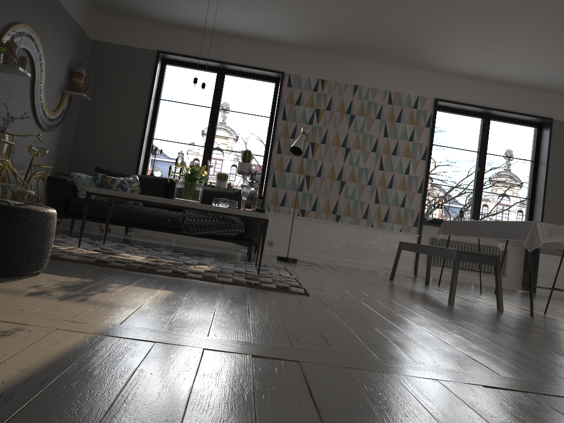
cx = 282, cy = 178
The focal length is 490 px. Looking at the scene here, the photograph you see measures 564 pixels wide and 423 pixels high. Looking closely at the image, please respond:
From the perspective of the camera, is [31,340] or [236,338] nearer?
[31,340]

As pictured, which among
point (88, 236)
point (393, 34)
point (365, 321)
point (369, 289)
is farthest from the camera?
point (393, 34)

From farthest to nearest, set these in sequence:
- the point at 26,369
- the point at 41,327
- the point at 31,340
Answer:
the point at 41,327 > the point at 31,340 > the point at 26,369

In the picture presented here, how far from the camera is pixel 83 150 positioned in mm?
6758

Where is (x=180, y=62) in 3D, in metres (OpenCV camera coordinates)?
(-1.49, -1.70, 7.17)

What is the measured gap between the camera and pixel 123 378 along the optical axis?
1213 mm

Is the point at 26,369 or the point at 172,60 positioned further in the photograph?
the point at 172,60

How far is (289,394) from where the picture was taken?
129 cm

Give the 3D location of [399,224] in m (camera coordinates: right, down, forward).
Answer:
(1.70, 0.67, 7.03)

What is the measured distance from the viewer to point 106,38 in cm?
691

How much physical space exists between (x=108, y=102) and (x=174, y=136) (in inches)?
1239

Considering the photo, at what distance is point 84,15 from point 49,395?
21.1ft

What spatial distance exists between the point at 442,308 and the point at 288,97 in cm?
415

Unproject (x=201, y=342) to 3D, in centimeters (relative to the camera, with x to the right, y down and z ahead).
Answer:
(-27, 56, 166)

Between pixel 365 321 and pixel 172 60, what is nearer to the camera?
pixel 365 321

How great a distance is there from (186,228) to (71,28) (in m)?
3.12

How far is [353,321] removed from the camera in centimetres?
250

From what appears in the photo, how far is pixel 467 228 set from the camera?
206 inches

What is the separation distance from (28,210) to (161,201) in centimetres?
156

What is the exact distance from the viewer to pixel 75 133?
677cm

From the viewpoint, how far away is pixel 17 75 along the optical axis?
4999 millimetres

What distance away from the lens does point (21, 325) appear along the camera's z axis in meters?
1.54

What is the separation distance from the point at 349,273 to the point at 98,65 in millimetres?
4482
